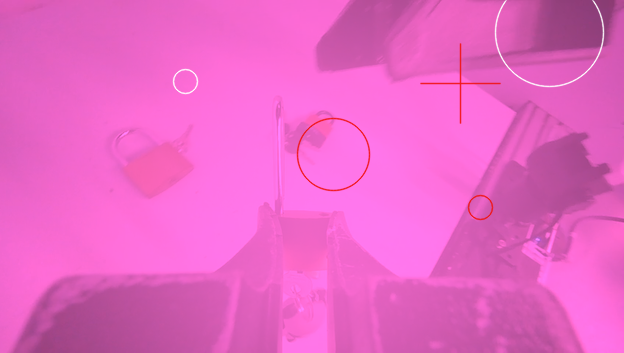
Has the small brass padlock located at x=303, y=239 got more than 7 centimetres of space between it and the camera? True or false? True
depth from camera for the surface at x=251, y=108 48.9 centimetres
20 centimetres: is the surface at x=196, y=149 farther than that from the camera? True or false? True
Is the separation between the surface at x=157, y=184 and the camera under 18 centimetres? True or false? False
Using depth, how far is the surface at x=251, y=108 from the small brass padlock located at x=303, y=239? 41.6 centimetres
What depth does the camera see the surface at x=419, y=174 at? 50.3 centimetres
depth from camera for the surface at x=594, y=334 42.9 centimetres
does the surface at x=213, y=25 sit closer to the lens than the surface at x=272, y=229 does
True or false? False
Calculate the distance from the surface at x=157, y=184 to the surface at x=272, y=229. 31.9 centimetres
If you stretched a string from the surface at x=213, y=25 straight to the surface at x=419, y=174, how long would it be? 44.6 centimetres
